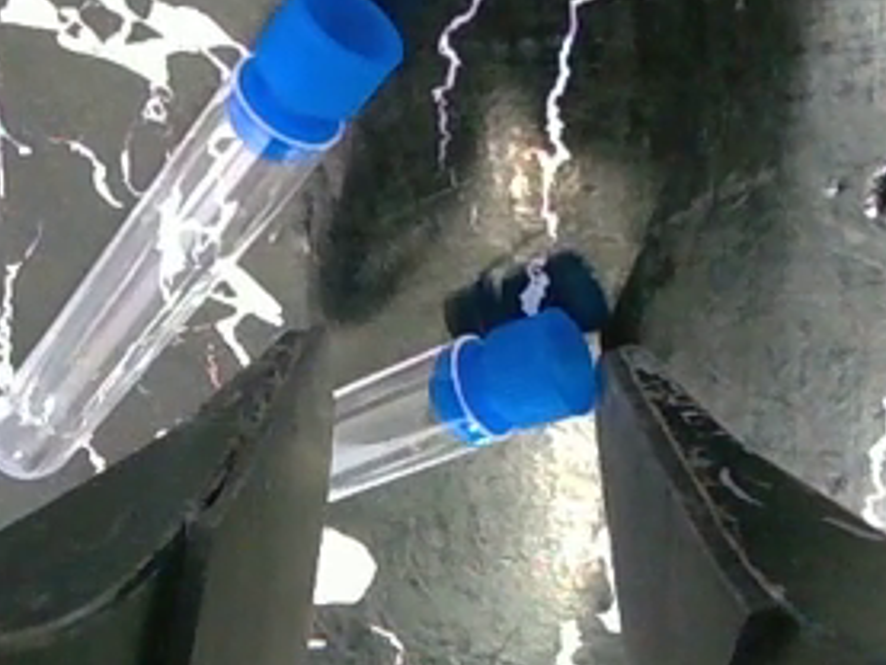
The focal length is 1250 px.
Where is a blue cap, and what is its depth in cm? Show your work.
Position in the image: (327, 49)
Edge pixels: (261, 34), (356, 109)
Apparent size = sqrt((356 - 261)**2 + (109 - 34)**2) = 121 px
True size ~ 1.2 cm
Depth = focal length * true size / apparent size = 1250 * 1.2 / 121 = 12.4 cm
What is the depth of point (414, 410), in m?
0.15
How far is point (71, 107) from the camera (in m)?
0.14
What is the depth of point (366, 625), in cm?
18.9
